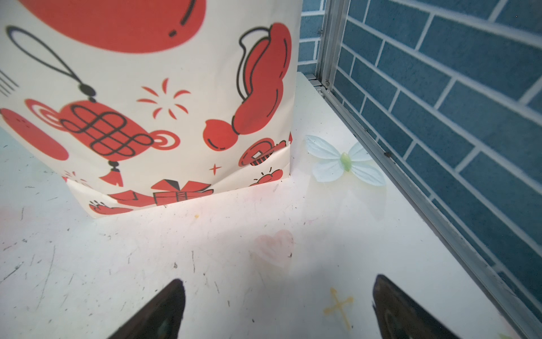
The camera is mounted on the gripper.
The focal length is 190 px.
Compute the depth of the printed butterfly seen at (x=346, y=164) in camera coordinates.
Answer: 9.8 inches
Is it the case that the spot at pixel (x=488, y=152) lies farther from the camera than the spot at pixel (x=205, y=143)? True or false?
Answer: true
The spot at pixel (x=430, y=215) is how far from the printed butterfly seen at (x=346, y=164)?
Answer: 5.0 inches
Judging from the image, how far is the spot at pixel (x=205, y=143) from the spot at pixel (x=194, y=297)?
Answer: 4.6 inches
Could you estimate how far the spot at pixel (x=194, y=297) is from the camera?
Answer: 6.0 inches
